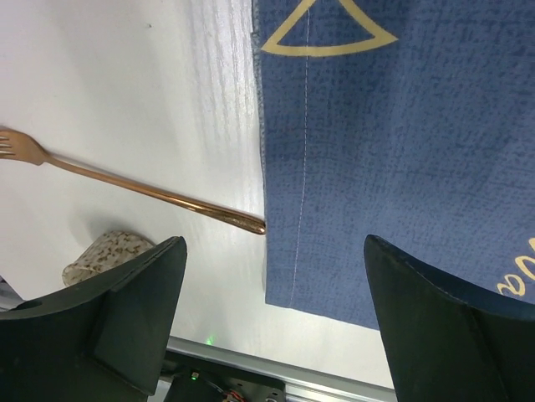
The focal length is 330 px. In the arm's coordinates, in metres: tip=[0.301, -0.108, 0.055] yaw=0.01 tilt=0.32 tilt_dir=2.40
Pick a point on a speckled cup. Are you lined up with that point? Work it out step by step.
Speckled cup: pixel (115, 247)
Spot straight below the gripper: (290, 194)
Error right in the picture ≈ -0.125 m
Error up in the picture ≈ -0.060 m
Picture right, in the arm's axes = (cos(yaw), sin(yaw)) = (cos(0.01), sin(0.01)) = (1.000, 0.010)
Picture up, in the arm's axes = (-sin(yaw), cos(yaw)) = (-0.010, 1.000)
Move = error right * picture right + error up * picture up = -0.125 * (1.000, 0.010) + (-0.060) * (-0.010, 1.000) = (-0.124, -0.061) m
New position = tip + move = (0.301, -0.108) + (-0.124, -0.061) = (0.177, -0.169) m
Length of the move = sqrt((-0.124)^2 + (-0.061)^2) = 0.138 m
Lined up (within 0.02 m)? 0.138 >= 0.02, so no
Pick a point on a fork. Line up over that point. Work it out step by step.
Fork: pixel (17, 146)
Spot straight below the gripper: (290, 194)
Error right in the picture ≈ -0.183 m
Error up in the picture ≈ 0.009 m
Picture right, in the arm's axes = (cos(yaw), sin(yaw)) = (cos(0.01), sin(0.01)) = (1.000, 0.010)
Picture up, in the arm's axes = (-sin(yaw), cos(yaw)) = (-0.010, 1.000)
Move = error right * picture right + error up * picture up = -0.183 * (1.000, 0.010) + 0.009 * (-0.010, 1.000) = (-0.183, 0.007) m
New position = tip + move = (0.301, -0.108) + (-0.183, 0.007) = (0.118, -0.101) m
Length of the move = sqrt((-0.183)^2 + 0.007^2) = 0.183 m
Already lined up (within 0.02 m)? 0.183 >= 0.02, so no
